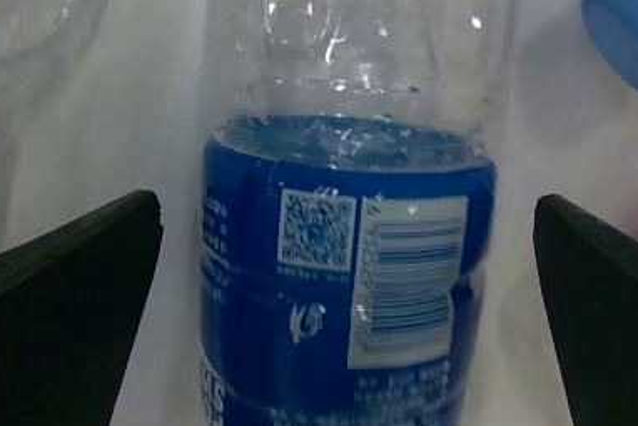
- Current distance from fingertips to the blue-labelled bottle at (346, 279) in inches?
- 1.2 in
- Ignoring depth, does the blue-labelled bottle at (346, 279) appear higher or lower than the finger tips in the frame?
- lower
